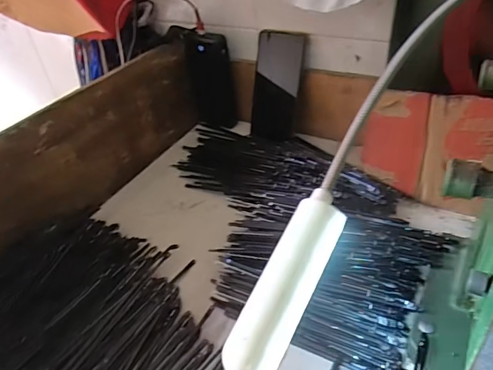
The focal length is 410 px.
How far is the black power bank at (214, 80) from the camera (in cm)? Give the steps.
Opposite edges: (207, 32), (223, 127)
Real span across the view: about 15.9 cm
Span in the image = sqrt((223 - 207)^2 + (127 - 32)^2) = 96 px
Distance from the camera = focal length * real span / span in the image = 410 * 15.9 / 96 = 67.9 cm
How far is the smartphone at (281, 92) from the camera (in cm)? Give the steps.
Opposite edges: (283, 31), (271, 139)
Real span across the view: about 16.7 cm
Span in the image = sqrt((283 - 271)^2 + (139 - 31)^2) = 109 px
Distance from the camera = focal length * real span / span in the image = 410 * 16.7 / 109 = 62.8 cm
